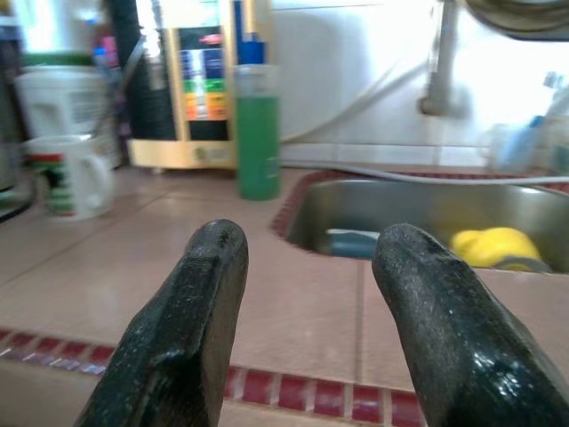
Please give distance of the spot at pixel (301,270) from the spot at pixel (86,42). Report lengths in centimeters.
55.8 centimeters
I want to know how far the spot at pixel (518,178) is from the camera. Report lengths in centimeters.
57.8 centimeters
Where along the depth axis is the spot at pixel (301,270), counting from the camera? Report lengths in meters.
0.307 meters
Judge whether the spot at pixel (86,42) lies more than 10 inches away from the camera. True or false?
True
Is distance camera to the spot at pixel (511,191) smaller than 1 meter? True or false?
True
